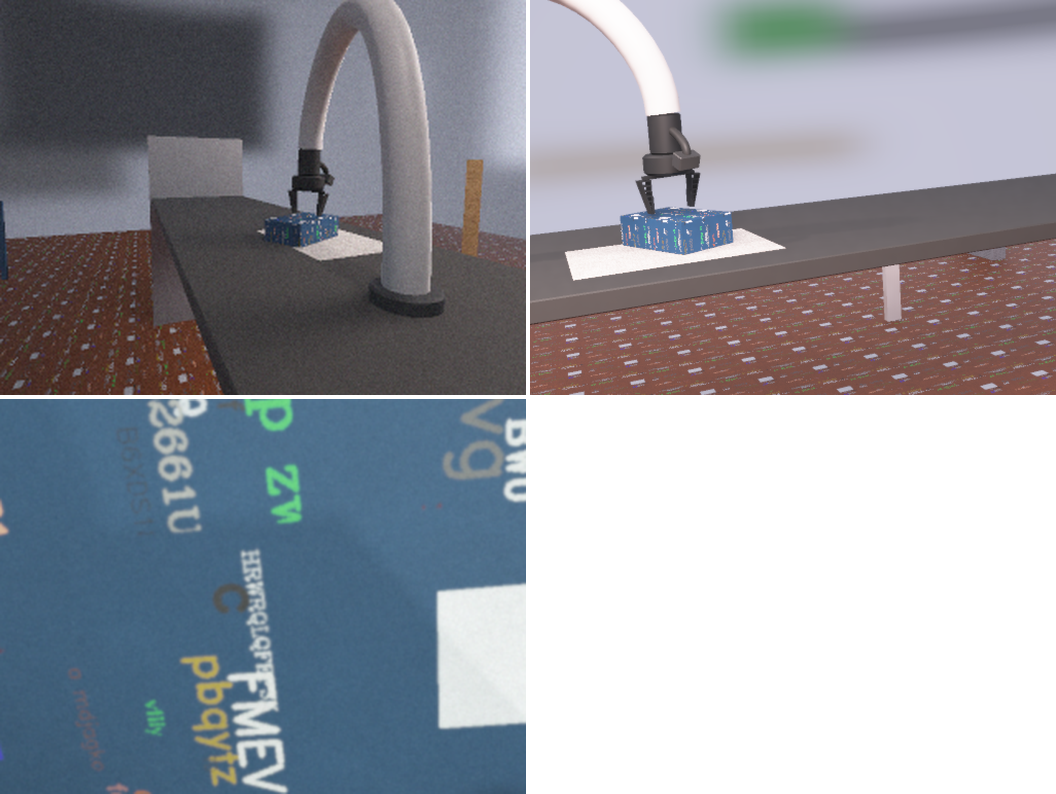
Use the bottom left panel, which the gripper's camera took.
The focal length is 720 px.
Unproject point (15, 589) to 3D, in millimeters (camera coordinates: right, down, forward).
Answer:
(-30, -1, 87)

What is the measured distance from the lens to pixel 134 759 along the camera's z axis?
0.314ft

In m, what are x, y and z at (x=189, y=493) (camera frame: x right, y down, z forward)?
(-0.008, -0.012, 0.081)

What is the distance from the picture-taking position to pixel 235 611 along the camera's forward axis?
8.7 cm

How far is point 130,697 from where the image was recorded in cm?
9.2

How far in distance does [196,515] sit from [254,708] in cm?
2.6

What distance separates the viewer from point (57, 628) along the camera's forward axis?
0.09m

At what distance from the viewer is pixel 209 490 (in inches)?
3.20

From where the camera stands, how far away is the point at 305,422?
78 millimetres

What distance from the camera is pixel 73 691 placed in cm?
9.2

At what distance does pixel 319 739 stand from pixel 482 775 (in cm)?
2.2

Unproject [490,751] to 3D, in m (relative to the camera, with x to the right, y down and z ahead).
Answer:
(0.029, 0.020, 0.092)

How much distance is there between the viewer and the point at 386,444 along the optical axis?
0.08m

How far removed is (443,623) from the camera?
0.09 meters
